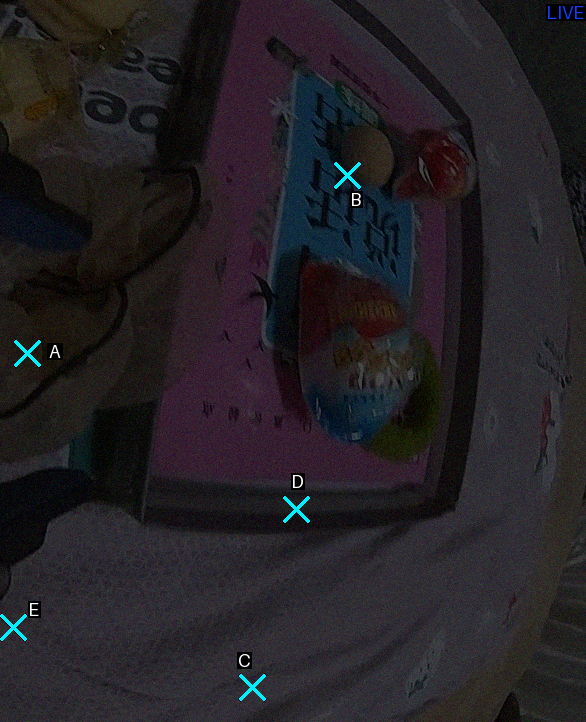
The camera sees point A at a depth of 86mm.
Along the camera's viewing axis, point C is 190mm out.
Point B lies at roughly 235mm from the camera.
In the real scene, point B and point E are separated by 266mm, point to point.
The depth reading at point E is 108mm.
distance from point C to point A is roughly 211mm
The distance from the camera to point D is 194mm.
